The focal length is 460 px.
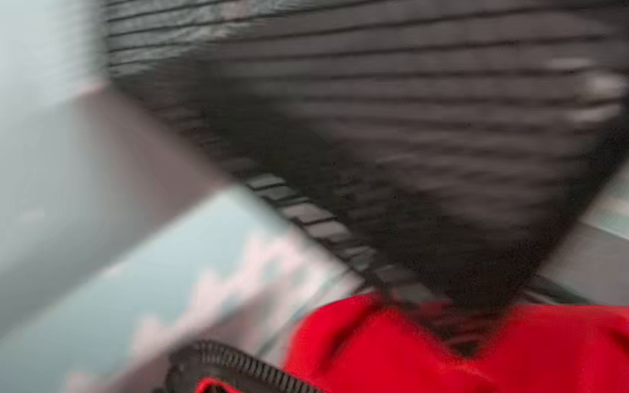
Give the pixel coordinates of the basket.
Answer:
(410, 39)

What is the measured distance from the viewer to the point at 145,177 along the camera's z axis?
0.264m

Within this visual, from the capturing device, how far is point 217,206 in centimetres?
34.4

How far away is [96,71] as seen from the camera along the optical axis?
20.2 centimetres

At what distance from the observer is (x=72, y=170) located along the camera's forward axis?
0.700 feet

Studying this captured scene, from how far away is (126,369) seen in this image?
1.055ft

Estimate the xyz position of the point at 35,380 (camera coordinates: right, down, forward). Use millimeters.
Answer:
(-162, 102, 247)

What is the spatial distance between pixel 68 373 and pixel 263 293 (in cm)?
23.0

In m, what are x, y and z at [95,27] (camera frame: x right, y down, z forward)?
(-0.098, -0.072, 0.189)

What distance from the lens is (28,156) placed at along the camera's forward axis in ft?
0.614

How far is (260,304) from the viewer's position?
0.480 m

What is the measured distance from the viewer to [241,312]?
44.7 cm
